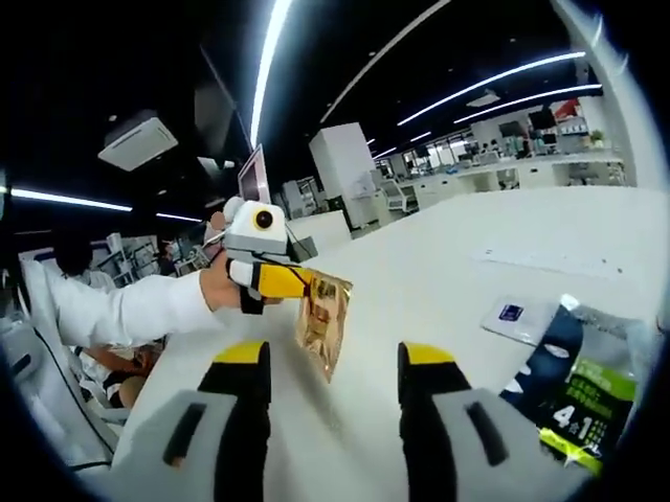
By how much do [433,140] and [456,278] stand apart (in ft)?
17.260

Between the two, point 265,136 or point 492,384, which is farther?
point 265,136

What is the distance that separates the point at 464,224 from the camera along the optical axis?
1.512 feet

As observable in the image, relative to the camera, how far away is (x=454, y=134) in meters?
3.992

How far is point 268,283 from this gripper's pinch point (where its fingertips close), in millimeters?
95

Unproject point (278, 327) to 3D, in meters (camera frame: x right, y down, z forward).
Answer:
(-0.083, 0.120, 0.308)

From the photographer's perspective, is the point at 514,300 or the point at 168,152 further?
the point at 168,152

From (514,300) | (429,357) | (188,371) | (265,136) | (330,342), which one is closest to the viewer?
(429,357)

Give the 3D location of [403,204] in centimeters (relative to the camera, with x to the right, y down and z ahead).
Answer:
(103.4, -65.3, 313.4)

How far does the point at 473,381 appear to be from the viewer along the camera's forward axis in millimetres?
115

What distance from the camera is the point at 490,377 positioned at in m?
0.110

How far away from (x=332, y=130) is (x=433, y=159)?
7.890 feet

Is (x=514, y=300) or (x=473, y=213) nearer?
(x=514, y=300)

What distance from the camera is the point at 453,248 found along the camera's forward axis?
0.356m

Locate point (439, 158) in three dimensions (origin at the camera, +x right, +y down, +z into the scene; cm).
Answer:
(239.7, -205.5, 433.4)

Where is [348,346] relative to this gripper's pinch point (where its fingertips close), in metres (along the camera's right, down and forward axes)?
(0.003, 0.050, 0.091)

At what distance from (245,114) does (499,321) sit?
357.8 cm

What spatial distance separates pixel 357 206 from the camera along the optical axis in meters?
4.200

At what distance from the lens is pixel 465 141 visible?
388.4 cm

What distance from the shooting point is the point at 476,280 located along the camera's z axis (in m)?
0.235

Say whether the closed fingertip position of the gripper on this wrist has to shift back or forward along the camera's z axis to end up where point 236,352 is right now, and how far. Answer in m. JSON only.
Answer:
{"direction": "back", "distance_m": 0.037}

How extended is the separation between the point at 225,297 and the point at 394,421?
237mm

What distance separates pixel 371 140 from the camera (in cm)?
499.9

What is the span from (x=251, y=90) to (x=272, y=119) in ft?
3.893

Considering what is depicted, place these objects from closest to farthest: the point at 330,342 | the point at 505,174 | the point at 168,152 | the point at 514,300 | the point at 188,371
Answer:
1. the point at 330,342
2. the point at 514,300
3. the point at 188,371
4. the point at 505,174
5. the point at 168,152

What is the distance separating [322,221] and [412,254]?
1687 millimetres

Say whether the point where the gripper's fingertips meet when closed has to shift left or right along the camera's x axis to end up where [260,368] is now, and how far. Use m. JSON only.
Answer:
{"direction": "left", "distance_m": 0.043}
